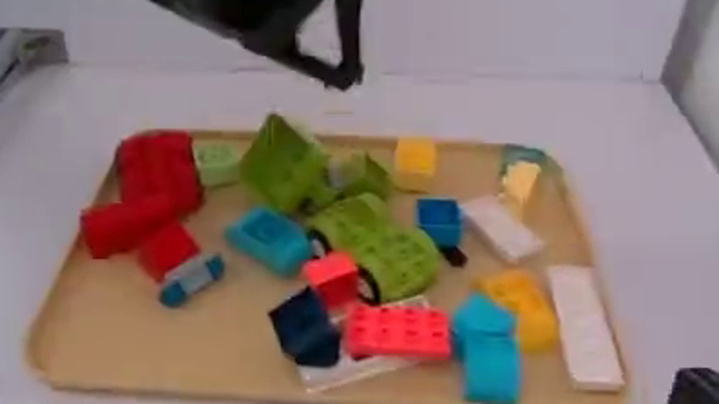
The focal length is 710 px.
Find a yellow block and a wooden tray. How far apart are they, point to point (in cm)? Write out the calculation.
Yellow block: at (515, 288), depth: about 47.8 cm
Wooden tray: at (100, 334), depth: about 46.3 cm
Difference across the image: about 27.6 cm
Depth difference = 47.8 - 46.3 = 1.5 cm
Total distance = sqrt(difference across the image^2 + depth difference^2) = sqrt(27.6^2 + 1.5^2) = 27.6 cm
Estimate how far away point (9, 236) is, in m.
0.540
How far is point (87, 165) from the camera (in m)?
0.613
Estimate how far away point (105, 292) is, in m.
0.492
